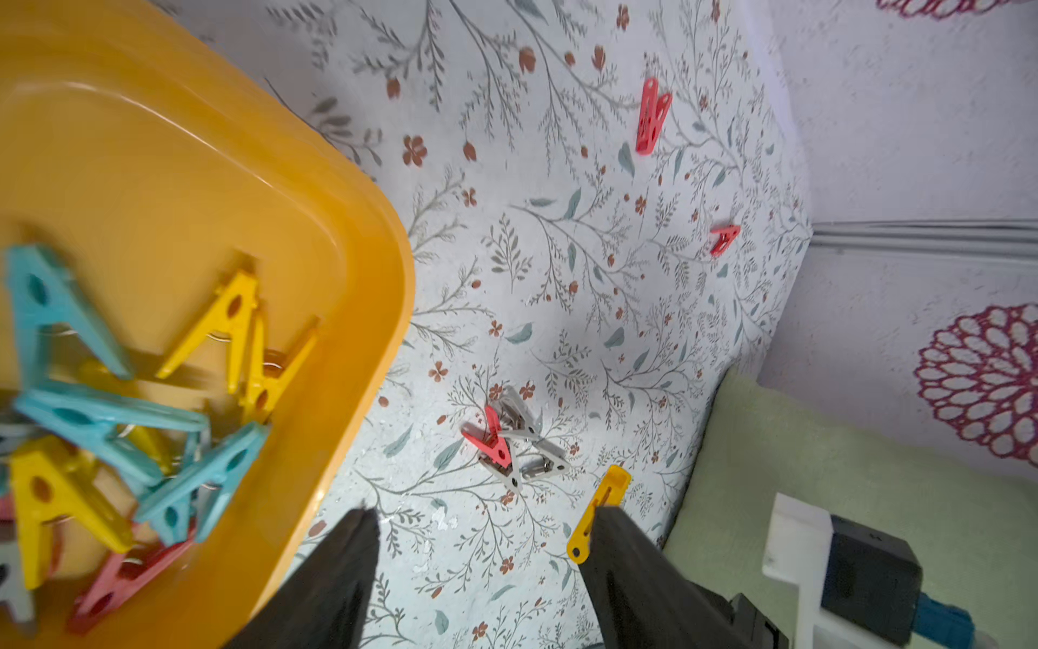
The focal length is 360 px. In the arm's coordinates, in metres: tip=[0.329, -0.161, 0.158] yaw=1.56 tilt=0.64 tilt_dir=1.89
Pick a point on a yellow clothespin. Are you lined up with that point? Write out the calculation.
Yellow clothespin: pixel (228, 316)
Spot straight below the gripper: (380, 394)
Error right in the picture ≈ -0.051 m
Error up in the picture ≈ 0.031 m
Picture right, in the arm's axes = (cos(yaw), sin(yaw)) = (cos(1.56), sin(1.56)) = (0.011, 1.000)
Picture up, in the arm's axes = (-sin(yaw), cos(yaw)) = (-1.000, 0.011)
Move = error right × picture right + error up × picture up = -0.051 × (0.011, 1.000) + 0.031 × (-1.000, 0.011) = (-0.032, -0.051) m
Target = tip + move = (0.329, -0.161) + (-0.032, -0.051) = (0.297, -0.212) m
Distance to move = √((-0.032)² + (-0.051)²) = 0.060 m
Lined up (within 0.02 m)? 0.060 ≥ 0.02, so no
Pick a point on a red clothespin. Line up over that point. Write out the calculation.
Red clothespin: pixel (654, 104)
Spot straight below the gripper: (380, 394)
Error right in the picture ≈ 0.279 m
Error up in the picture ≈ 0.162 m
Picture right, in the arm's axes = (cos(yaw), sin(yaw)) = (cos(1.56), sin(1.56)) = (0.011, 1.000)
Picture up, in the arm's axes = (-sin(yaw), cos(yaw)) = (-1.000, 0.011)
Move = error right × picture right + error up × picture up = 0.279 × (0.011, 1.000) + 0.162 × (-1.000, 0.011) = (-0.159, 0.281) m
Target = tip + move = (0.329, -0.161) + (-0.159, 0.281) = (0.170, 0.120) m
Distance to move = √((-0.159)² + 0.281²) = 0.323 m
Lined up to begin with (within 0.02 m)? 0.323 ≥ 0.02, so no
